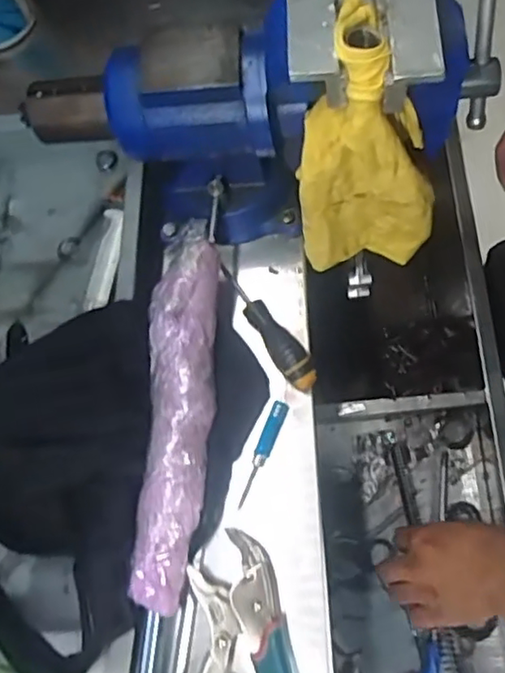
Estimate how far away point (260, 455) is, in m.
0.546
